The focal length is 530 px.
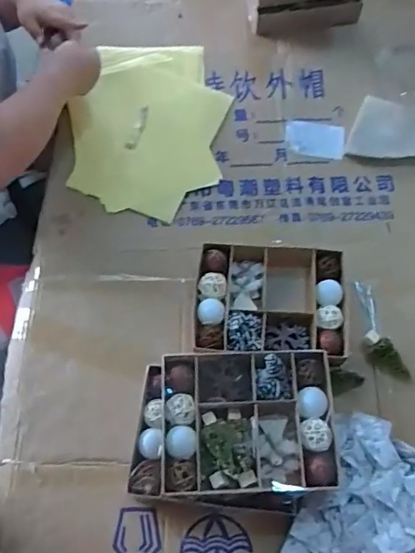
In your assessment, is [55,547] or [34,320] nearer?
[55,547]

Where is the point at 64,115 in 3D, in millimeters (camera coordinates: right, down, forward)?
(-244, -275, 922)

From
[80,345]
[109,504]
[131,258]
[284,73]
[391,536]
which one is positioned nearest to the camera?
[391,536]

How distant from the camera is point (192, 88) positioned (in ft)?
3.178

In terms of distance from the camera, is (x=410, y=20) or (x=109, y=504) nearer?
(x=109, y=504)

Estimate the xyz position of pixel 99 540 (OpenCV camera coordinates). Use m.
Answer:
(-0.133, 0.325, 0.645)

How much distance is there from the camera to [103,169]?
0.890 metres

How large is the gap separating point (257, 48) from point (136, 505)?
80.6cm

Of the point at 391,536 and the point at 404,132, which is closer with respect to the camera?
the point at 391,536

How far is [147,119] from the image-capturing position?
923 mm

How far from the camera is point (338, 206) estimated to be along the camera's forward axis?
863 millimetres

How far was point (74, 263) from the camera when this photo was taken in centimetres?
82.4

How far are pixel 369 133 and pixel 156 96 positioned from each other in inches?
14.69

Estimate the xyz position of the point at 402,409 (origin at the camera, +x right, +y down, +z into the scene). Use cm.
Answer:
(31.6, 21.6, 85.7)

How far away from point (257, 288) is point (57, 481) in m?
0.379

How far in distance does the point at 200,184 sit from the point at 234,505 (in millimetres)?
498

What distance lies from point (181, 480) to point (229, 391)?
120 millimetres

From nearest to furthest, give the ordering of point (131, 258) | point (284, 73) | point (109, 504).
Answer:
point (109, 504)
point (131, 258)
point (284, 73)

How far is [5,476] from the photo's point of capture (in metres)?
0.685

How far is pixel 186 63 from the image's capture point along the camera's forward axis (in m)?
0.986

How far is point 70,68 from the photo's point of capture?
828mm

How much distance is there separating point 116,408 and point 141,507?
5.02 inches

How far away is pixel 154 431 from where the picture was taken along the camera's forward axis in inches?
26.29
